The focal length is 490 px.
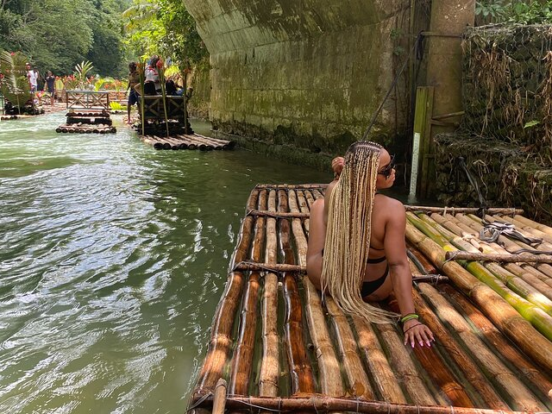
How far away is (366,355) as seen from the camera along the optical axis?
7.92 ft

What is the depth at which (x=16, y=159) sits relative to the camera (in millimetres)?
10101

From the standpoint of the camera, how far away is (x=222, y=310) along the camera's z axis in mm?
2914

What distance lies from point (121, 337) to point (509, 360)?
2417 mm

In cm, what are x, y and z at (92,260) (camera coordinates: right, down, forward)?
(-178, 52, 475)

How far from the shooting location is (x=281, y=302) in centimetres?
316

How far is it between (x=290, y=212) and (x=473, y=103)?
3.51 m

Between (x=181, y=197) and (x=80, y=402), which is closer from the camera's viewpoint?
(x=80, y=402)

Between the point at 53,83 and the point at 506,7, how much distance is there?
94.0ft

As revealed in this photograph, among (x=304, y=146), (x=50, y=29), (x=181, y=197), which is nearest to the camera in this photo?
(x=181, y=197)

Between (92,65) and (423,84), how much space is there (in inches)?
1889

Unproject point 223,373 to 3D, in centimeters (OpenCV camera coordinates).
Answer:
(-24, 77, 228)

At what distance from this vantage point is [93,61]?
50022mm

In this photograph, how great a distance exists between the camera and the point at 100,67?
50.7 meters

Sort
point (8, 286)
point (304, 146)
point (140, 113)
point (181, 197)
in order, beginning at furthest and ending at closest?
point (140, 113) → point (304, 146) → point (181, 197) → point (8, 286)

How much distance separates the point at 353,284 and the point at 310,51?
7.47 metres

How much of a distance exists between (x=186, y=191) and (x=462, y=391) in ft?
20.0

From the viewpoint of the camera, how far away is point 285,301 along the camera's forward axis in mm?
3109

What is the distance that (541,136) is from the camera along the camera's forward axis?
226 inches

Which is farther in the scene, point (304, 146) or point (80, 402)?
point (304, 146)

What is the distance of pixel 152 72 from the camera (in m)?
13.8

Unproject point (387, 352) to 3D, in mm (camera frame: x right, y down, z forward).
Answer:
(560, 729, 2478)

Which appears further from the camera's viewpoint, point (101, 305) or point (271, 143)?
point (271, 143)
